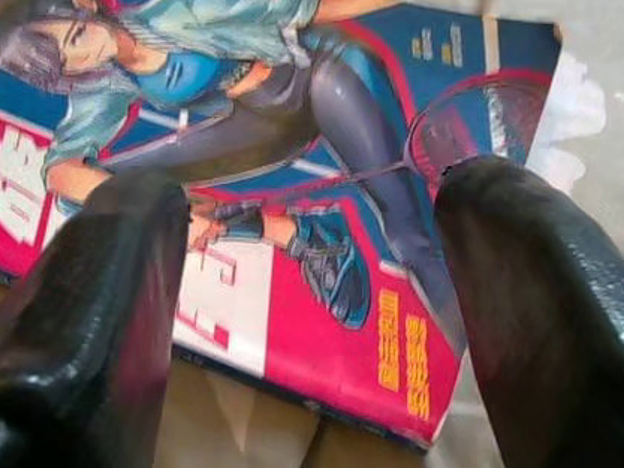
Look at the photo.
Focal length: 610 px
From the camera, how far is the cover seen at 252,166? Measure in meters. The depth is 0.197 m.
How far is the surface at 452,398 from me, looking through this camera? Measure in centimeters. The camera is 16.5 cm from the surface at 452,398.
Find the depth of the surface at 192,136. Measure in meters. Close to 0.204 m.
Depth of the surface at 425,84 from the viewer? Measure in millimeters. It's 210 mm away.
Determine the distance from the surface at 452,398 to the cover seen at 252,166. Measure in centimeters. Somewhere around 9.6 cm.
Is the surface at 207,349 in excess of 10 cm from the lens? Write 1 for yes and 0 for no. 1
